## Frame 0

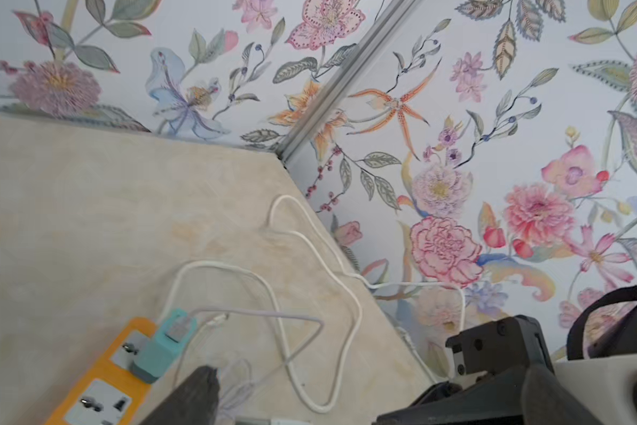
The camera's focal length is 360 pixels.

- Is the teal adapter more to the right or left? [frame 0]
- left
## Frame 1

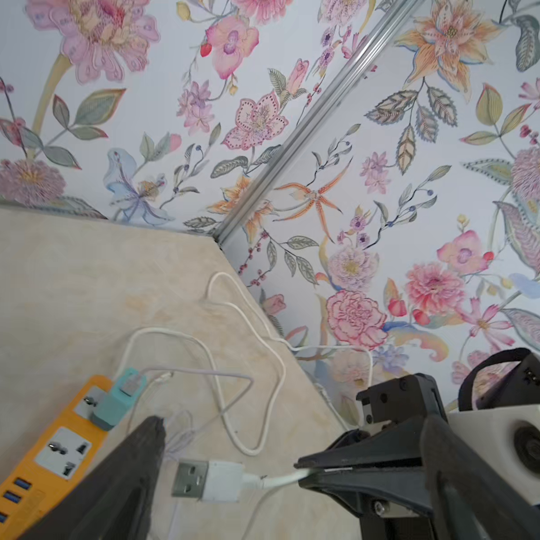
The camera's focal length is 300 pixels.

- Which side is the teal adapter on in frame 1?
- left
